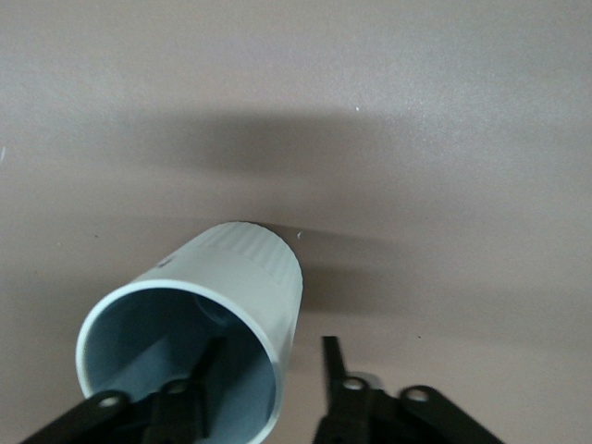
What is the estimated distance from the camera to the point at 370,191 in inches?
8.32

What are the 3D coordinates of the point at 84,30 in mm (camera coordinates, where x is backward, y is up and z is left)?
(-208, 114, 126)

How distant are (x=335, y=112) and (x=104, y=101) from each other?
14.1cm

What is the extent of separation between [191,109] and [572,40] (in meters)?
0.206

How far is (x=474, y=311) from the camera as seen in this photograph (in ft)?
0.728

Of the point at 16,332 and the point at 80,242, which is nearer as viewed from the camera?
the point at 80,242

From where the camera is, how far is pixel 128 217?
23.5 cm

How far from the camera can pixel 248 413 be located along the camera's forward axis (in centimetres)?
15.8

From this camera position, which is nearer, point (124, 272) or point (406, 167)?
point (406, 167)

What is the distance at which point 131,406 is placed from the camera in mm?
112

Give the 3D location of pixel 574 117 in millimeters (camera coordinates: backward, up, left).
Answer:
(-188, 56, -147)

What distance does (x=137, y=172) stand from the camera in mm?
226

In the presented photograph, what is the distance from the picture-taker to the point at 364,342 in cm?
23.7

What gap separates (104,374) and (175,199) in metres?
0.110

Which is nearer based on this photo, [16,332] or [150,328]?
[150,328]

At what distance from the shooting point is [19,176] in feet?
0.778

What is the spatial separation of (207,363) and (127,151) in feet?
0.498
